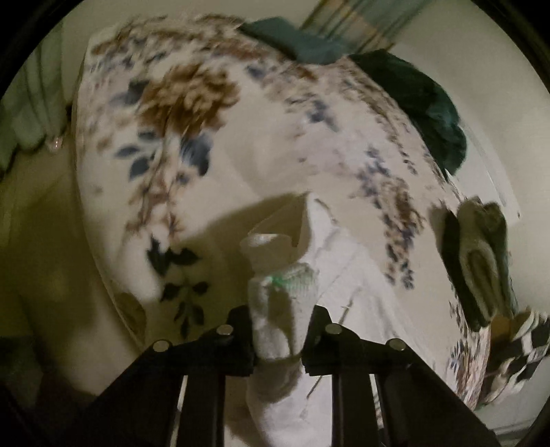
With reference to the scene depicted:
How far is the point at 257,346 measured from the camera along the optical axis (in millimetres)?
75

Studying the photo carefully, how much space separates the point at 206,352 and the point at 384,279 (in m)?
0.268

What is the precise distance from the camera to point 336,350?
68 mm

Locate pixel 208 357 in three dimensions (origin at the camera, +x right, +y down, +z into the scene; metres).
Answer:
(-0.025, 0.045, 0.064)

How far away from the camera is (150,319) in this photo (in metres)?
0.136

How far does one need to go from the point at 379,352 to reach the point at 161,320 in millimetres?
153

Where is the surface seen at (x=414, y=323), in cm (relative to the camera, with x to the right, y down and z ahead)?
(23.0, 15.1, 27.3)

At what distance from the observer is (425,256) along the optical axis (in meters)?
0.350

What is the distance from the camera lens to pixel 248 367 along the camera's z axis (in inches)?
2.53

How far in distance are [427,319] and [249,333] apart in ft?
1.251

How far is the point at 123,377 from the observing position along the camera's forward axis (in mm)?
45

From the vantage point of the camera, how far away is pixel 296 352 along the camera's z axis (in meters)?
0.075

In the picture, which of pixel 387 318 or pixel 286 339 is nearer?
pixel 286 339

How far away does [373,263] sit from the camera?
0.263 m

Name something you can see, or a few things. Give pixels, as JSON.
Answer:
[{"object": "teal folded cloth", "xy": [296, 38]}, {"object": "white pants", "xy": [278, 303]}, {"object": "floral bedspread", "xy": [172, 120]}]

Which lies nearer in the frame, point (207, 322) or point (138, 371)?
point (138, 371)

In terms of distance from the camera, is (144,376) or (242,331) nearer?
(144,376)
